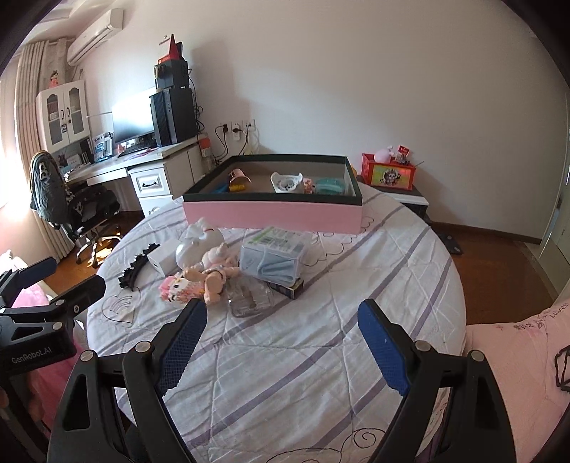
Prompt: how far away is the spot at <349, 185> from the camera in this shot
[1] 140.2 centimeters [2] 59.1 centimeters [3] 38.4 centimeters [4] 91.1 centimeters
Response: [3]

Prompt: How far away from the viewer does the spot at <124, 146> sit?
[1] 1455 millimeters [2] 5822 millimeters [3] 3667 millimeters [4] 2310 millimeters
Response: [1]

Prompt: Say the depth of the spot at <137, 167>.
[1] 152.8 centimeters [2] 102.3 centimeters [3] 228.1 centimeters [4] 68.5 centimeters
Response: [2]

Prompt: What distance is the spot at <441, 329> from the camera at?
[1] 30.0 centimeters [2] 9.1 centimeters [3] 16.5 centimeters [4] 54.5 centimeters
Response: [3]

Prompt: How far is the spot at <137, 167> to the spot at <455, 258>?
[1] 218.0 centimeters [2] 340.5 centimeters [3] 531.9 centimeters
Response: [1]

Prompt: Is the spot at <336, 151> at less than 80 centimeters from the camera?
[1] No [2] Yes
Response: [1]

